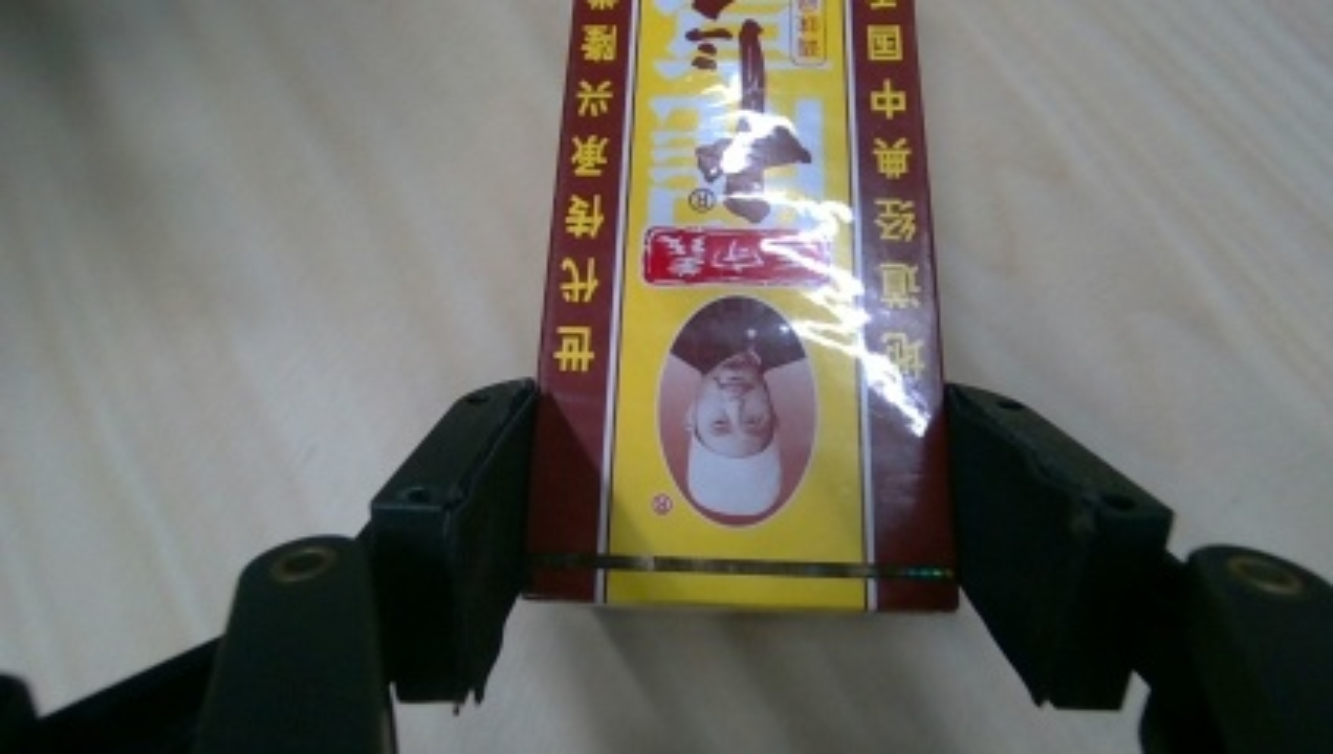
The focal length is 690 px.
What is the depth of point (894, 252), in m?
0.090
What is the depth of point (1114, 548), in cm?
6.2
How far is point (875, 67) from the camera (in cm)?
9.7
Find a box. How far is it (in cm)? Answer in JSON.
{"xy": [743, 479], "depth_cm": 8.3}
